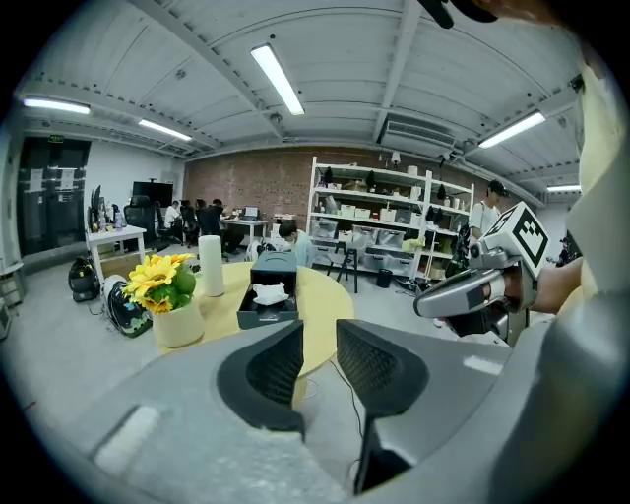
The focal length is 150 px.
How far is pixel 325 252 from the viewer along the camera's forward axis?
2.518 m

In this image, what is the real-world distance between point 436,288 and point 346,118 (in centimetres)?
318.2

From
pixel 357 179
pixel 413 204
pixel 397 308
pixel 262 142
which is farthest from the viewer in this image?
pixel 262 142

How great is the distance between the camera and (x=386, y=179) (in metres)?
2.430

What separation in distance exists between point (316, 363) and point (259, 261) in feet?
1.292

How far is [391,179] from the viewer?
237.9cm

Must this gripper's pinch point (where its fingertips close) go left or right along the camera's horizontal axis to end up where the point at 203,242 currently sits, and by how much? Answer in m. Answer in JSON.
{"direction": "left", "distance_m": 0.306}

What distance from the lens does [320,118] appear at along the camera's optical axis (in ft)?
7.434

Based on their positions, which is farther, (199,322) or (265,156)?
(265,156)

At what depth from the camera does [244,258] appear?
2.648 metres

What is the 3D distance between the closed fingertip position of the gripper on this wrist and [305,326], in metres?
0.252

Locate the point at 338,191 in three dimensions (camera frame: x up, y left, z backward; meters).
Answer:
(0.968, -0.354, -2.402)

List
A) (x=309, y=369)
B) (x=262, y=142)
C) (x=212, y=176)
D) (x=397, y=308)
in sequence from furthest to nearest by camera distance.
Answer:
1. (x=212, y=176)
2. (x=262, y=142)
3. (x=397, y=308)
4. (x=309, y=369)

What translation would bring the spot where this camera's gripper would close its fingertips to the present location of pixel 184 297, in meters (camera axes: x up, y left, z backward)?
(-0.041, 0.263, -0.112)

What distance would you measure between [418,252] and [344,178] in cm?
194.8

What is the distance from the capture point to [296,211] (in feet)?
10.169

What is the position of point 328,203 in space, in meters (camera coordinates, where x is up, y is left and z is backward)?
(0.810, -0.198, -2.575)

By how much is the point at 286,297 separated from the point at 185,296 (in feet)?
0.789

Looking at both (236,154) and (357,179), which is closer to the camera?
(357,179)

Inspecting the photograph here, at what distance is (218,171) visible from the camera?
3.336 m

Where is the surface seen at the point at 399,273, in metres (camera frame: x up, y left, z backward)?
(-0.435, -1.452, -2.424)

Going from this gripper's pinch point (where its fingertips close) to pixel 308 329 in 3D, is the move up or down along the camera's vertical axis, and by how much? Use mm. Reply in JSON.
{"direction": "down", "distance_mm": 131}

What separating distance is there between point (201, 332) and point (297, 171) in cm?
334.0

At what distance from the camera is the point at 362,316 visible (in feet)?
4.949

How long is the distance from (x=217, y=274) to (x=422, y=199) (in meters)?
3.116

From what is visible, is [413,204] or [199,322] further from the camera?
[413,204]

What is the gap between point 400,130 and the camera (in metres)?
1.837
